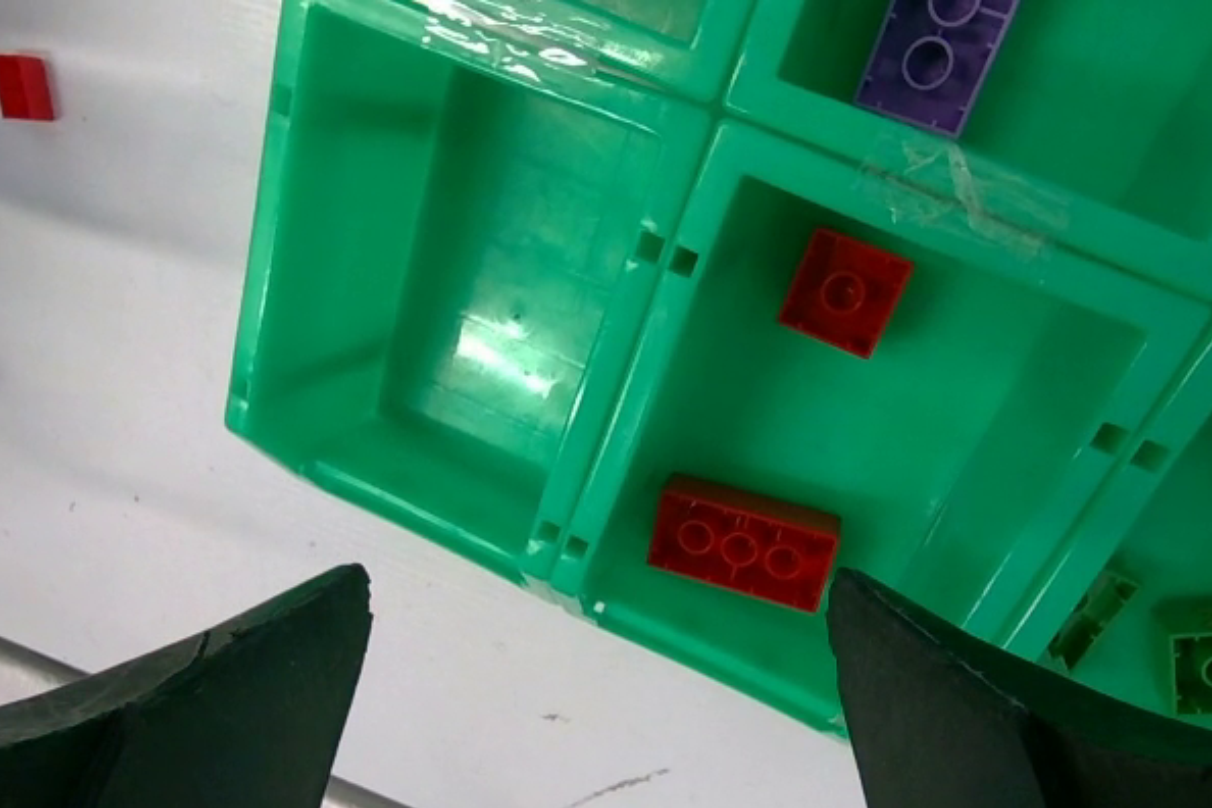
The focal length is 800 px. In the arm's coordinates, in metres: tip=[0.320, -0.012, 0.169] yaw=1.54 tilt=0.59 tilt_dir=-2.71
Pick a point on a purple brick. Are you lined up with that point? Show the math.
Purple brick: pixel (939, 52)
Where the gripper would land: (735, 395)
Offset right in the image ≈ 0.055 m
Offset up in the image ≈ 0.106 m
Image right, in the arm's axes = (cos(yaw), sin(yaw)) = (cos(1.54), sin(1.54)) = (0.031, 1.000)
Image up, in the arm's axes = (-sin(yaw), cos(yaw)) = (-1.000, 0.031)
Move = offset right × image right + offset up × image up = 0.055 × (0.031, 1.000) + 0.106 × (-1.000, 0.031) = (-0.104, 0.058) m
Goal = tip + move = (0.320, -0.012) + (-0.104, 0.058) = (0.216, 0.046) m
Distance to move = √((-0.104)² + 0.058²) = 0.119 m
Lined up (within 0.02 m)? 0.119 ≥ 0.02, so no
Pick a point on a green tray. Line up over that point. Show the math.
Green tray: pixel (623, 390)
Where the gripper would land: (735, 395)
Offset right in the image ≈ -0.019 m
Offset up in the image ≈ 0.017 m
Image right, in the arm's axes = (cos(yaw), sin(yaw)) = (cos(1.54), sin(1.54)) = (0.031, 1.000)
Image up, in the arm's axes = (-sin(yaw), cos(yaw)) = (-1.000, 0.031)
Move = offset right × image right + offset up × image up = -0.019 × (0.031, 1.000) + 0.017 × (-1.000, 0.031) = (-0.018, -0.018) m
Goal = tip + move = (0.320, -0.012) + (-0.018, -0.018) = (0.302, -0.030) m
Distance to move = √((-0.018)² + (-0.018)²) = 0.025 m
Lined up before moving (within 0.02 m)? 0.025 ≥ 0.02, so no
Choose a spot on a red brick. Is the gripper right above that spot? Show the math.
Red brick: pixel (21, 84)
Where the gripper would land: (735, 395)
Offset right in the image ≈ -0.295 m
Offset up in the image ≈ 0.110 m
Image right, in the arm's axes = (cos(yaw), sin(yaw)) = (cos(1.54), sin(1.54)) = (0.031, 1.000)
Image up, in the arm's axes = (-sin(yaw), cos(yaw)) = (-1.000, 0.031)
Move = offset right × image right + offset up × image up = -0.295 × (0.031, 1.000) + 0.110 × (-1.000, 0.031) = (-0.119, -0.292) m
Goal = tip + move = (0.320, -0.012) + (-0.119, -0.292) = (0.201, -0.304) m
Distance to move = √((-0.119)² + (-0.292)²) = 0.315 m
Lined up (within 0.02 m)? 0.315 ≥ 0.02, so no
